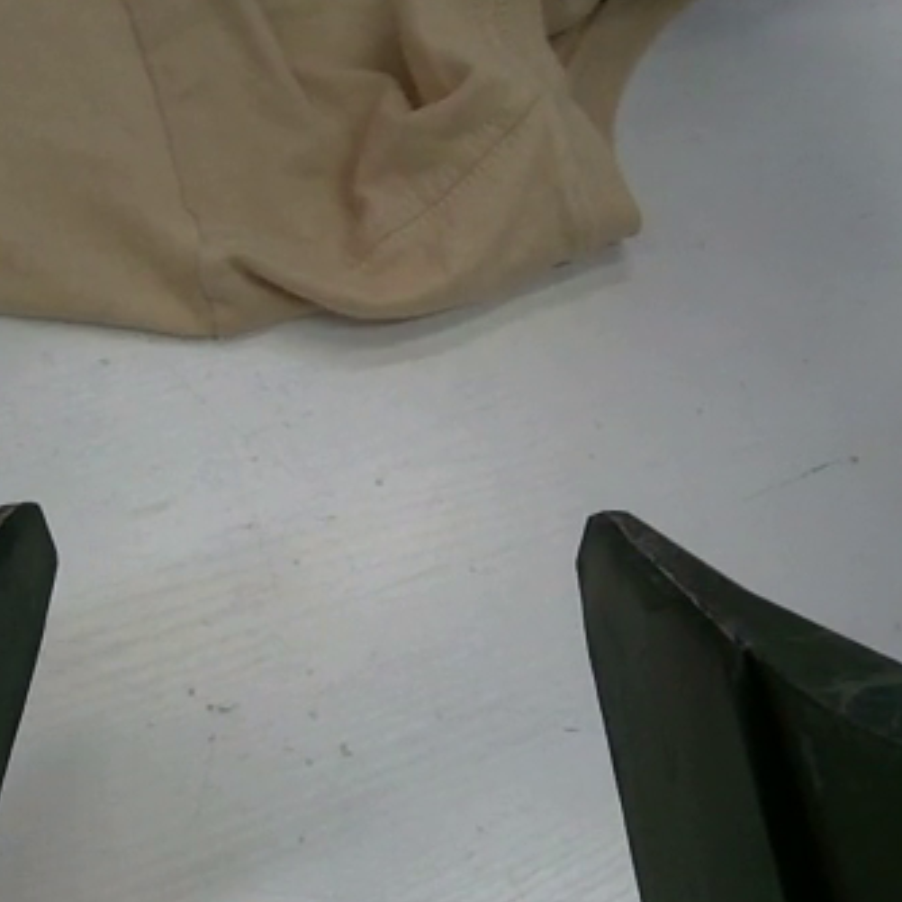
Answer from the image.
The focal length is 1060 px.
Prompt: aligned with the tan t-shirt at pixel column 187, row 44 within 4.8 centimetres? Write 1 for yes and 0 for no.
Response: 0

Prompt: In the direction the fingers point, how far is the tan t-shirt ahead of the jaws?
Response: 22 centimetres.

